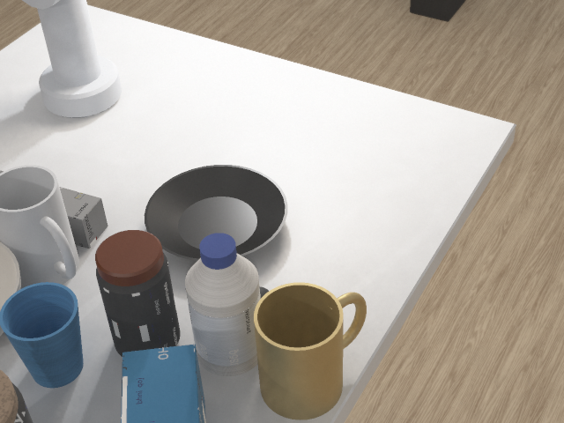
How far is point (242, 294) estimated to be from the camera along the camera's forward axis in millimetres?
741

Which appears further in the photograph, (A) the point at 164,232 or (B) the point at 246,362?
(A) the point at 164,232

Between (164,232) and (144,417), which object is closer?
(144,417)

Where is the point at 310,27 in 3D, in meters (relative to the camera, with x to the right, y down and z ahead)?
(0.079, -0.506, 2.449)

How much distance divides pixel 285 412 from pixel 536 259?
1125mm

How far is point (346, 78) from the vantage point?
114.2 cm

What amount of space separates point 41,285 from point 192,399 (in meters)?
0.192

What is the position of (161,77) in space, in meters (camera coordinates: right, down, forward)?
(-0.157, -0.174, 1.160)

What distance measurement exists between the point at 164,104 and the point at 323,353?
1.668 feet

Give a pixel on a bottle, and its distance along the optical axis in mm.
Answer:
(223, 307), 737 mm

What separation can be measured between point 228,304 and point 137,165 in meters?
0.342

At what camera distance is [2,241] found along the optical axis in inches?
33.76

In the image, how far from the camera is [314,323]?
0.781m

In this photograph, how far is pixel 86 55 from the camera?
107.2cm

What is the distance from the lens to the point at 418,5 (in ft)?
8.051

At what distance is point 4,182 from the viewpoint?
0.863m

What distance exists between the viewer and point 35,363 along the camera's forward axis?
0.766 m

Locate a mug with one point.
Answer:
(36, 226)

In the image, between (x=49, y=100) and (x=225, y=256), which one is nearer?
(x=225, y=256)
